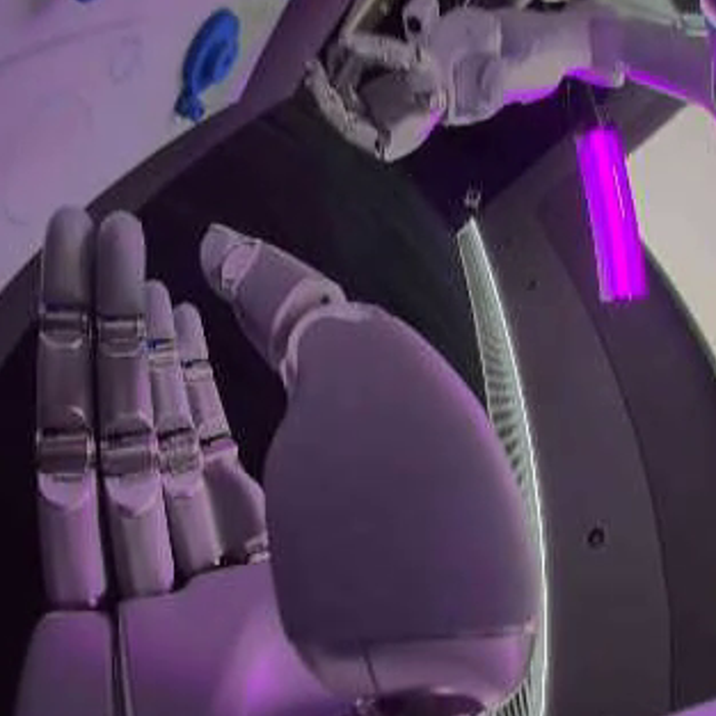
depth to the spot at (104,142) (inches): 5
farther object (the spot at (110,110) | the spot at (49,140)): spot at (110,110)
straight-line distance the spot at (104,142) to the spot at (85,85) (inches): 2
